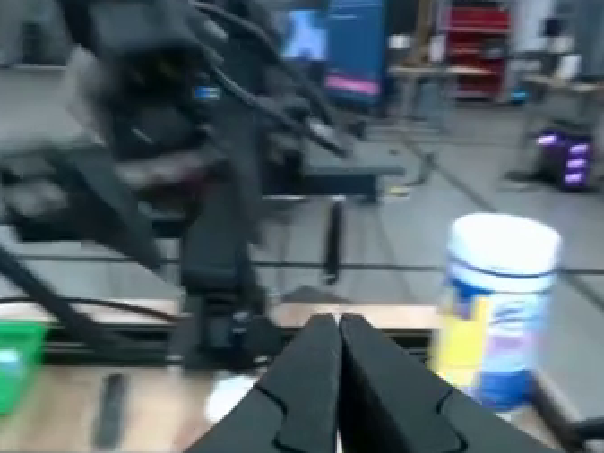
In camera coordinates, the spot at pixel [183, 74] has a depth of 337 mm.
Of the pair the spot at pixel [434, 385] and the spot at pixel [370, 36], the one farther out is the spot at pixel [370, 36].
The camera sees the spot at pixel [25, 61] at a depth of 5097 mm.
The range from the camera to the spot at pixel [382, 99] is 938 mm.
The z-distance from the camera to the spot at pixel [189, 52] is 328 mm.
